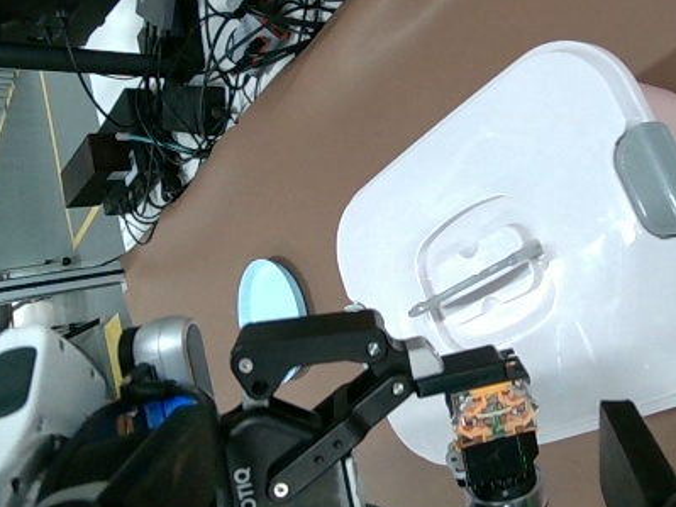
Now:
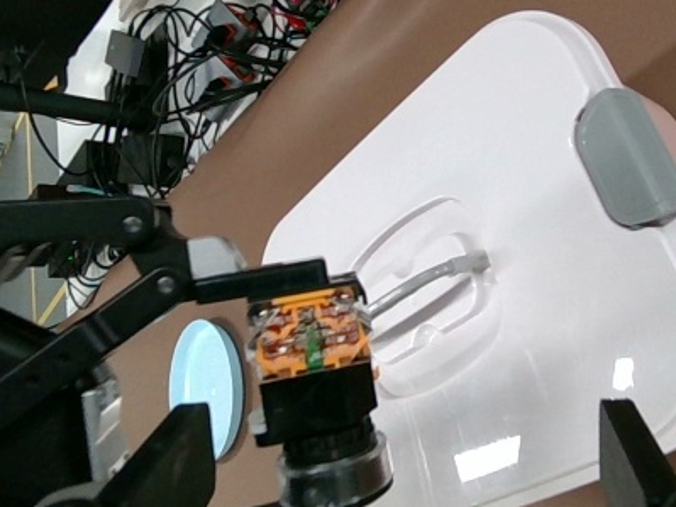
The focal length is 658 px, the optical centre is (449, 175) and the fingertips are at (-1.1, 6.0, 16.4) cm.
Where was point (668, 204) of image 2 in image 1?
out of view
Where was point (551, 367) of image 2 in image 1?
[597, 336]
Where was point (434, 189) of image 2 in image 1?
[491, 187]
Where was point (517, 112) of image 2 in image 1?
[563, 131]
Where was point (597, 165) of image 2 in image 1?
[633, 184]
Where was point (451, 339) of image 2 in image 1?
[511, 309]
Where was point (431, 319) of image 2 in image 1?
[494, 293]
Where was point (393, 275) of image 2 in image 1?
[460, 254]
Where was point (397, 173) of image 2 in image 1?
[458, 170]
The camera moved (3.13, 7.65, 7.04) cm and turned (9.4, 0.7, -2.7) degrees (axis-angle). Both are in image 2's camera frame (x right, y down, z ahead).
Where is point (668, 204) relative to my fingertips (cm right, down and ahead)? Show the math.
Same point in image 1: out of view, so can't triangulate
Depth: about 28.0 cm
Right of the camera = (x - centre x) * depth / focal length = (668 - 449) * 28.0 / 658 = 9.3 cm
Down from the camera = (y - centre y) * depth / focal length = (204 - 175) * 28.0 / 658 = 1.2 cm
From the fingertips = (right, down, depth) - fingertips = (9.3, 1.2, 28.0) - (-1.1, 6.0, 16.4) = (10.4, -4.8, 11.6) cm
If I closed now, would that point be between the fingertips? no
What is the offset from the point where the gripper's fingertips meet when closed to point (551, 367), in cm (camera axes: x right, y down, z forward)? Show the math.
Same point in image 1: (597, 336)
Lens distortion: small
With the camera's turn undone = (597, 336) rotated by (-9.4, -0.7, 2.7) degrees = (586, 463)
Disparity in y = 463 - 367 = 96 px
Pixels from centre = 463 - 175 = 288 px
Depth = (focal length * move down - pixels from centre * move ahead) / disparity = (658 * 7.65 - 288 * 7.04) / 96 = (5033.7 - 2027.52) / 96 = 3006.18 / 96 = 31.3 cm
Right of the camera = (x - centre x) * depth / focal length = (551 - 449) * 31.3 / 658 = 4.9 cm
Down from the camera = (y - centre y) * depth / focal length = (367 - 175) * 31.3 / 658 = 9.1 cm
From the fingertips = (right, down, depth) - fingertips = (4.9, 9.1, 31.3) - (-1.1, 6.0, 16.4) = (6.0, 3.1, 14.9) cm
If I closed now, would that point be between the fingertips? no
